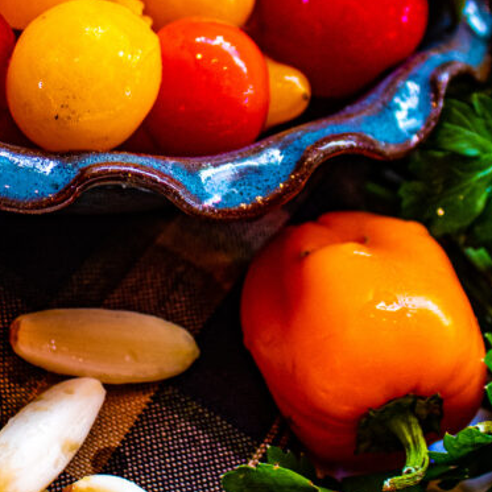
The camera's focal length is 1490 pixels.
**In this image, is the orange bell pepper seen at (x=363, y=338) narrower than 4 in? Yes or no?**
Yes.

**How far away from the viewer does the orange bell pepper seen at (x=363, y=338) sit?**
11.2 in.

